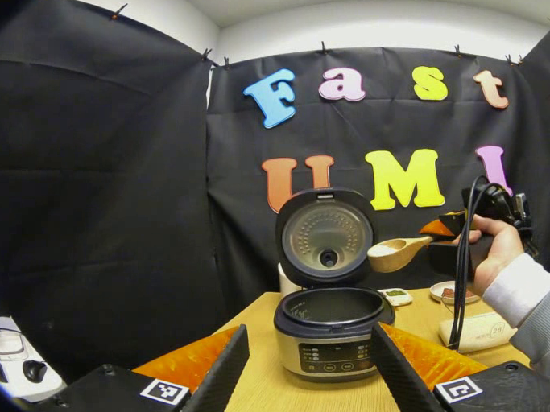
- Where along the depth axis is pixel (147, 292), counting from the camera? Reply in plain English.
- It's 89.3 centimeters away.
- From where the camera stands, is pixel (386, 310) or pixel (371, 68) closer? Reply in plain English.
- It's pixel (386, 310).
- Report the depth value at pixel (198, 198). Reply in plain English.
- Approximately 119.5 centimeters.
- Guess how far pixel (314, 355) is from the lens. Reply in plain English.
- Somewhere near 36.2 centimeters.
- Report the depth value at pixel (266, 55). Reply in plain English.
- 137.4 centimeters or so.
